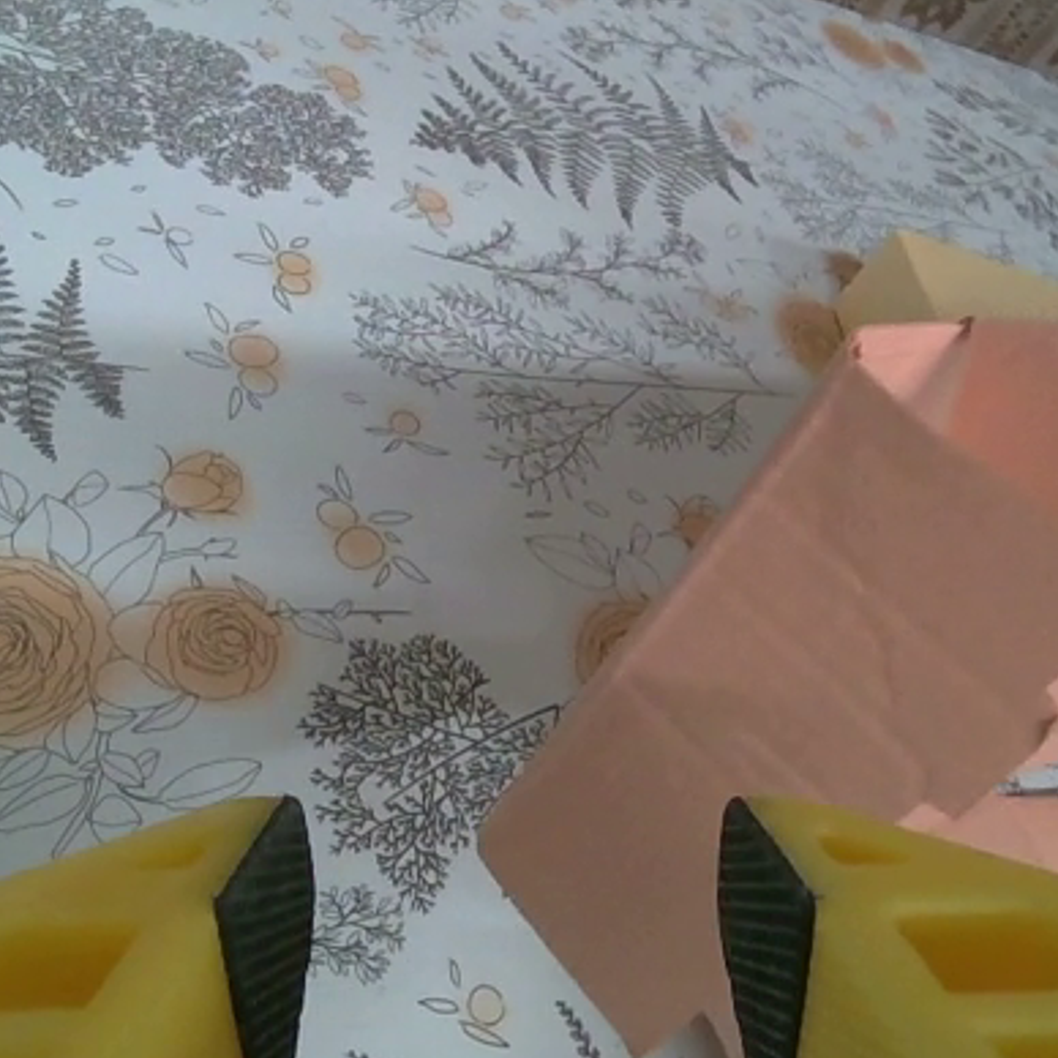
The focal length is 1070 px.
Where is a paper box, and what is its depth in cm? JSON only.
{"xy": [991, 508], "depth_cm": 12.0}
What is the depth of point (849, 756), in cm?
13.6
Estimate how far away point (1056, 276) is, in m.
0.506
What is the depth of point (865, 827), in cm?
8.1
